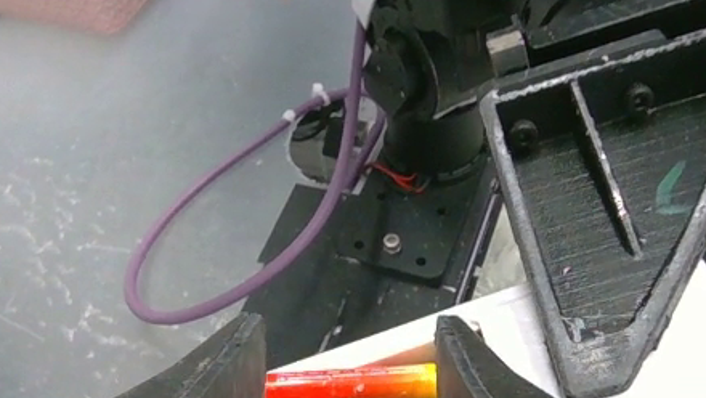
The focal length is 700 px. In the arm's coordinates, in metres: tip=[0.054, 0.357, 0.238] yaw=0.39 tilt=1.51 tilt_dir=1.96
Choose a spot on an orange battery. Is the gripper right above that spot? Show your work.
Orange battery: at (373, 389)
Spot straight below the gripper: (354, 372)
Error right in the image ≈ 0.005 m
Error up in the image ≈ -0.004 m
Image right, in the arm's axes = (cos(yaw), sin(yaw)) = (cos(0.39), sin(0.39)) = (0.925, 0.380)
Image up, in the arm's axes = (-sin(yaw), cos(yaw)) = (-0.380, 0.925)
Move = error right · image right + error up · image up = 0.005 · (0.925, 0.380) + (-0.004) · (-0.380, 0.925) = (0.006, -0.002) m
Goal = tip + move = (0.054, 0.357) + (0.006, -0.002) = (0.060, 0.355) m
Length of the move = √(0.006² + (-0.002)²) = 0.006 m
Lined up (within 0.02 m)? 0.006 < 0.02, so yes
